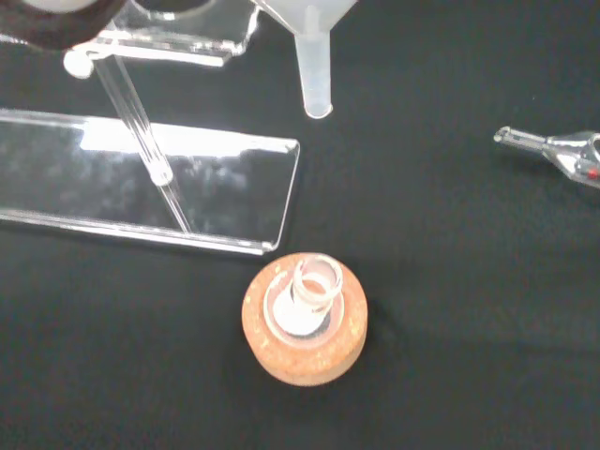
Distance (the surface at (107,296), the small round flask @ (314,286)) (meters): 0.16
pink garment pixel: Not found.
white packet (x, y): Not in this picture.
